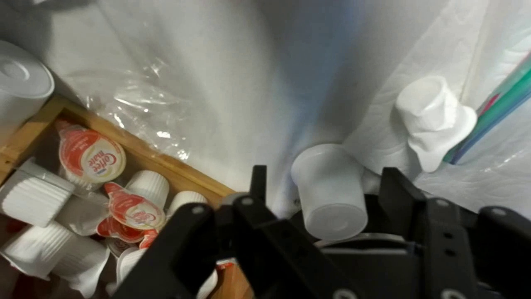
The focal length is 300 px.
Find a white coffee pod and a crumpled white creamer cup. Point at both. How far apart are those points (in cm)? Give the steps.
White coffee pod: at (334, 191), depth ≈ 17.3 cm
Crumpled white creamer cup: at (429, 112), depth ≈ 15.0 cm
Difference across the image ≈ 5.9 cm
Depth difference = 17.3 - 15.0 = 2.3 cm
Total distance = √(difference across the image² + depth difference²) = √(5.9² + 2.3²) = 6.3 cm
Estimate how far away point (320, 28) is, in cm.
15.1
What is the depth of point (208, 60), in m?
0.16
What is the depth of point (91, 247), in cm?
20.6
